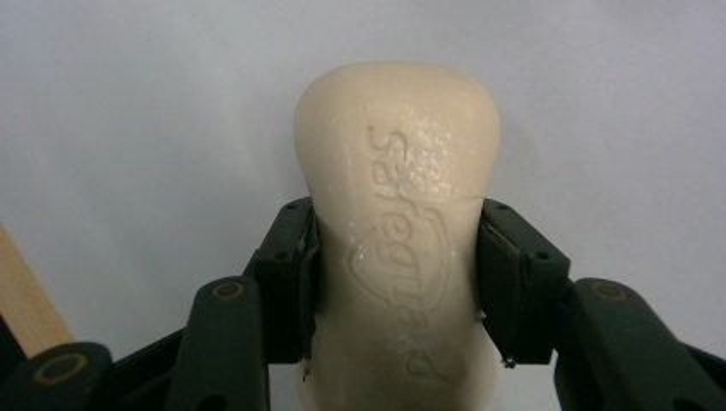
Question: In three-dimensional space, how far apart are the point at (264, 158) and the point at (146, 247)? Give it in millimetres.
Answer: 56 mm

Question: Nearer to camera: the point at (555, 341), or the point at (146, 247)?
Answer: The point at (555, 341)

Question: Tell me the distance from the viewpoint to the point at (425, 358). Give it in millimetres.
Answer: 82 mm

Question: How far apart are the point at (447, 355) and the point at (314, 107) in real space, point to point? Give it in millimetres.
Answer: 64 mm

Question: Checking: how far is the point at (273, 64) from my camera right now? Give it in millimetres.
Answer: 141 mm

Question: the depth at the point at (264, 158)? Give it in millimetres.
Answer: 142 mm

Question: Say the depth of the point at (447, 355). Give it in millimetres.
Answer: 83 mm

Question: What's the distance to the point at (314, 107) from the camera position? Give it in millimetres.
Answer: 86 mm

